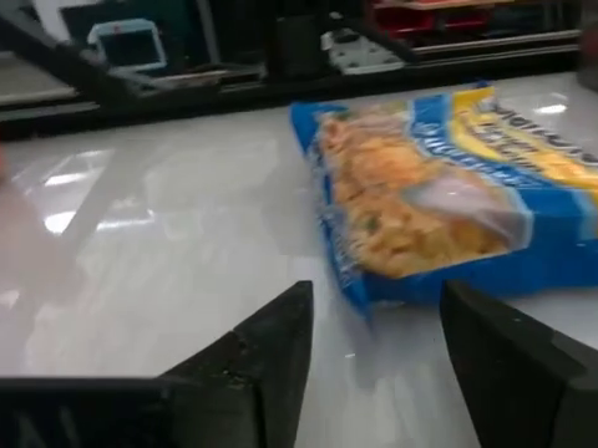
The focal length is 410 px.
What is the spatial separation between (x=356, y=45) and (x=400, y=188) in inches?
10.29

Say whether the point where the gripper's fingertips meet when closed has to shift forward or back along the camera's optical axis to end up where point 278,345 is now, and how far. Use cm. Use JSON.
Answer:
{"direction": "back", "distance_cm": 3.8}

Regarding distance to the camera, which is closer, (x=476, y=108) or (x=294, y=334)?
(x=294, y=334)

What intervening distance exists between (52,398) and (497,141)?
19.0 centimetres

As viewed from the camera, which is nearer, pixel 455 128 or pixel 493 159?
pixel 493 159

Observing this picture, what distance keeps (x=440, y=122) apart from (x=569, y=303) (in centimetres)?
10.8

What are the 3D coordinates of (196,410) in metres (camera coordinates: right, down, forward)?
(-0.010, 0.018, 0.041)

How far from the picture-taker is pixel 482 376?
0.258 feet

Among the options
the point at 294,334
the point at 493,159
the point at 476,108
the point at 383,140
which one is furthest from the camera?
the point at 476,108

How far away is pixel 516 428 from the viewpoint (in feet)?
0.219

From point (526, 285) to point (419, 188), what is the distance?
5.1cm

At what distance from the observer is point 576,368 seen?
2.21 inches

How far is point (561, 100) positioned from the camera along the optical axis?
11.83 inches

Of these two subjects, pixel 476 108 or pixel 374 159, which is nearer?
pixel 374 159

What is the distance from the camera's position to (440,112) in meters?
0.215

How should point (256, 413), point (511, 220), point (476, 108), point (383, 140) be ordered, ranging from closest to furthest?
1. point (256, 413)
2. point (511, 220)
3. point (383, 140)
4. point (476, 108)

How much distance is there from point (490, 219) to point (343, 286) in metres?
0.055

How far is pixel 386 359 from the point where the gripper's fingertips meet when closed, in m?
0.036

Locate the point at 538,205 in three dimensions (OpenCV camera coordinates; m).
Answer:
(0.081, -0.006, 0.129)

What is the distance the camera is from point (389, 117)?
213 millimetres

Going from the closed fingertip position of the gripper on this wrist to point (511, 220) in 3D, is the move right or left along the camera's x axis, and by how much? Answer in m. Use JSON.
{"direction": "right", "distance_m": 0.050}

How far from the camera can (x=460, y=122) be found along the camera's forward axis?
0.662 ft

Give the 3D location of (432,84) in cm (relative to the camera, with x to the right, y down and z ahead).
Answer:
(11.9, -12.5, 34.9)

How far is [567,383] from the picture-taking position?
2.10 inches

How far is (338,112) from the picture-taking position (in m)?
0.226

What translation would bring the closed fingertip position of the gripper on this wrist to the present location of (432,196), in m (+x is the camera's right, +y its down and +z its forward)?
(0.028, -0.029, 0.035)
